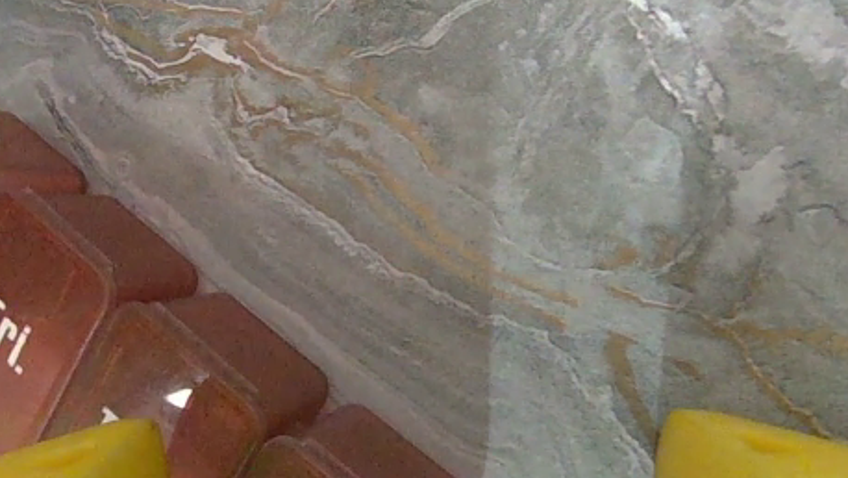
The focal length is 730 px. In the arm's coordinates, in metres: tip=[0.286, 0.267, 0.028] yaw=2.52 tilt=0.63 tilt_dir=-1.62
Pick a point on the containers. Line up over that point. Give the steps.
Containers: pixel (13, 302)
Going straight down, the gripper lands at: (414, 448)
Gap right in the image: about -0.058 m
Gap up in the image: about 0.019 m
Image right, in the arm's axes = (cos(yaw), sin(yaw)) = (cos(2.52), sin(2.52)) = (-0.813, 0.582)
Image up, in the arm's axes = (-sin(yaw), cos(yaw)) = (-0.582, -0.813)
Move = gap right * image right + gap up * image up = -0.058 * (-0.813, 0.582) + 0.019 * (-0.582, -0.813) = (0.036, -0.049) m
Target = tip + move = (0.286, 0.267) + (0.036, -0.049) = (0.322, 0.218) m
Length of the move = sqrt(0.036^2 + (-0.049)^2) = 0.061 m
Lined up before the move (within 0.02 m)? 0.061 >= 0.02, so no
